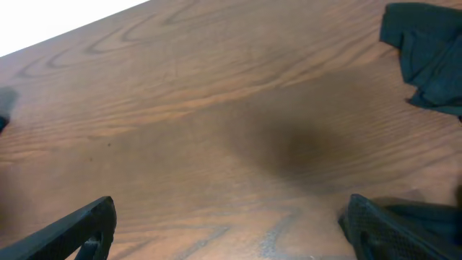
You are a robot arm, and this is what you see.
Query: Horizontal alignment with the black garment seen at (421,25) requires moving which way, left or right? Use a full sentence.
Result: The lateral correction needed for the black garment seen at (421,25) is to the right.
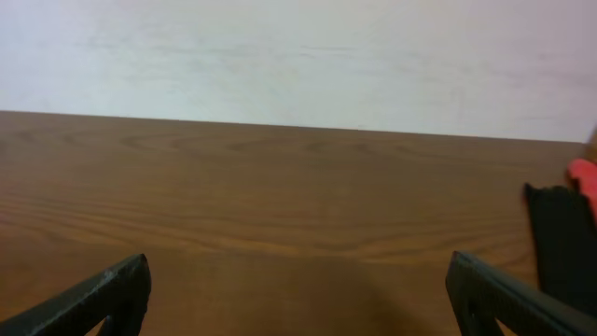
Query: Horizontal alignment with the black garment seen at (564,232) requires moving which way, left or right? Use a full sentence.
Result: The lateral correction needed for the black garment is to the right.
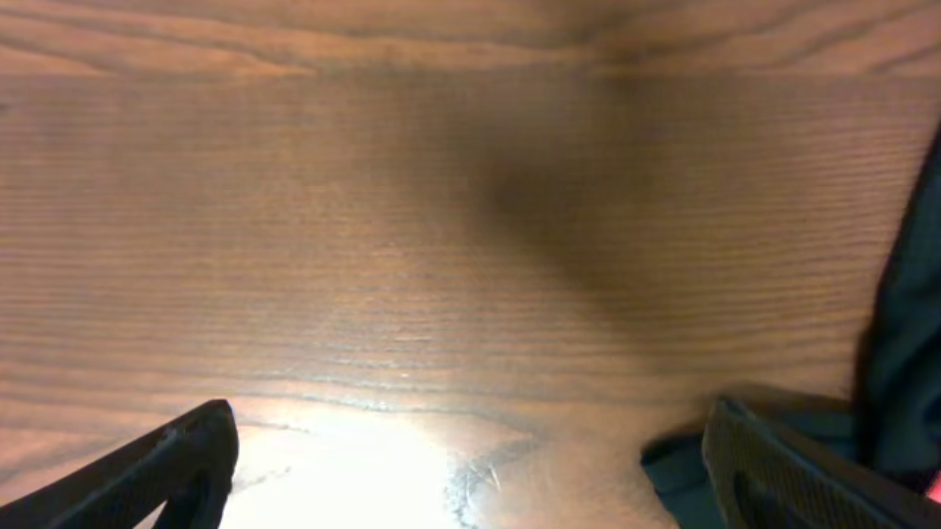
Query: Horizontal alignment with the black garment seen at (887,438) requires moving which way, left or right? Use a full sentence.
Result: The lateral correction needed for the black garment is to the right.
